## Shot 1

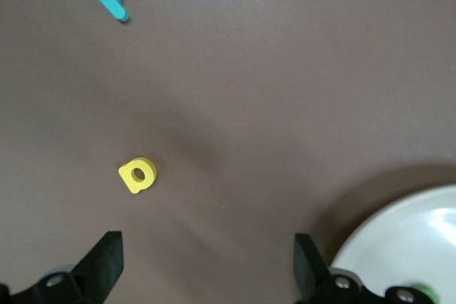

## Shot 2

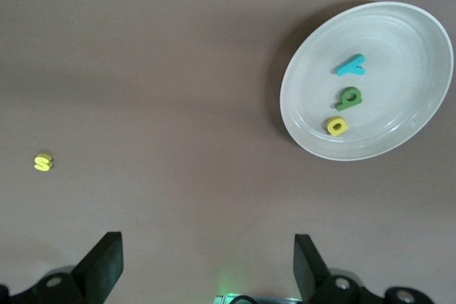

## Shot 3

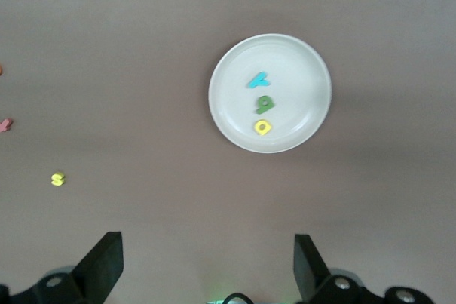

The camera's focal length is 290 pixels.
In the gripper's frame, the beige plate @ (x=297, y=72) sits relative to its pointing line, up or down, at 12.3 cm up.
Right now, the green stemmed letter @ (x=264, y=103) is 36.1 cm from the gripper tips.
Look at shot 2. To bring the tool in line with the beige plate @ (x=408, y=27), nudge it right.
